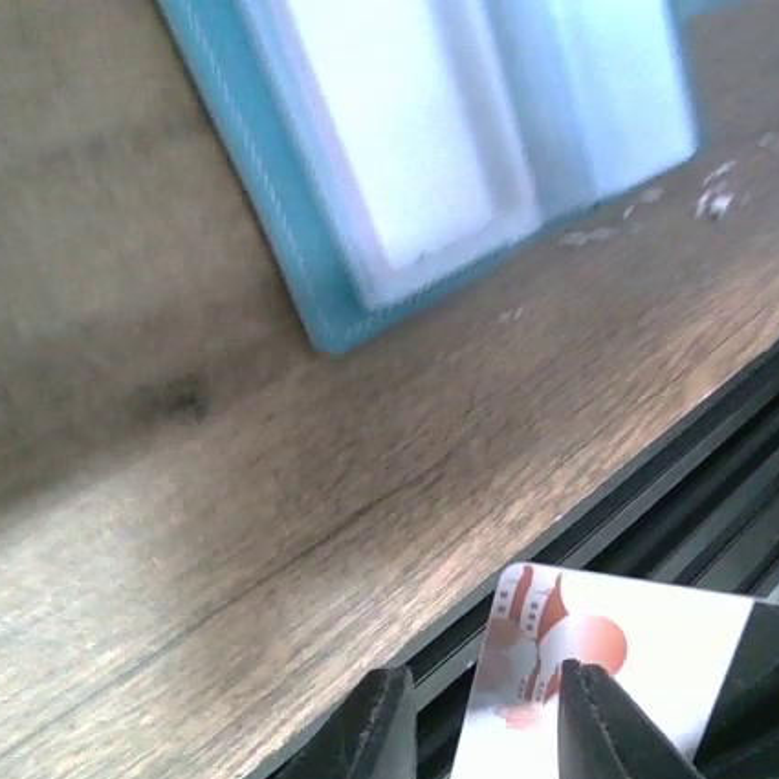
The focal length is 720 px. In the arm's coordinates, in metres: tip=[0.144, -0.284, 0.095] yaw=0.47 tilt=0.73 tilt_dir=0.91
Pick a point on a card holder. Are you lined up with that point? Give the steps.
Card holder: pixel (409, 138)
Where the gripper would land if lowered vertically: (473, 698)
Gap right in the image: about 0.039 m (measured in the arm's xy plane; from this camera angle, the point appears left of the landing spot)
Gap up in the image: about 0.095 m
Image right, in the arm's axes = (cos(yaw), sin(yaw)) = (cos(0.47), sin(0.47)) = (0.892, 0.453)
Image up, in the arm's axes = (-sin(yaw), cos(yaw)) = (-0.453, 0.892)
Move = gap right * image right + gap up * image up = 0.039 * (0.892, 0.453) + 0.095 * (-0.453, 0.892) = (-0.008, 0.102) m
Target = tip + move = (0.144, -0.284) + (-0.008, 0.102) = (0.136, -0.182) m
Length of the move = sqrt((-0.008)^2 + 0.102^2) = 0.102 m
Lined up (within 0.02 m)? 0.102 >= 0.02, so no
